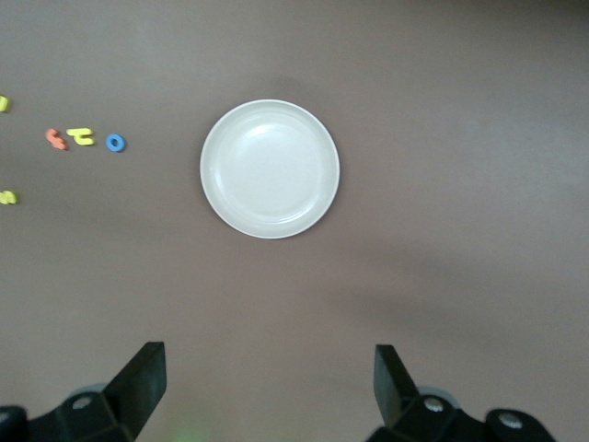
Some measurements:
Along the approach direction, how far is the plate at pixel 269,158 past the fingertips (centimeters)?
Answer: 37.7 cm.
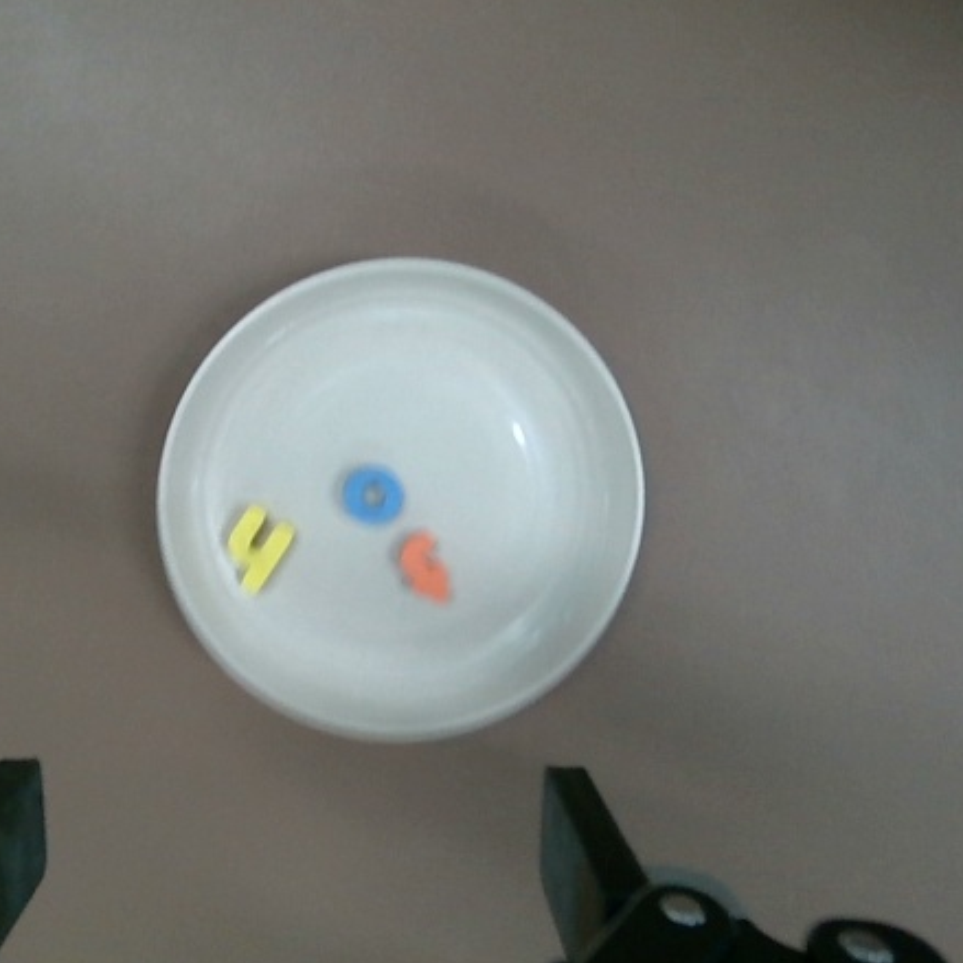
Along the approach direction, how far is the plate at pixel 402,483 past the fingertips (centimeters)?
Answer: 20.4 cm.
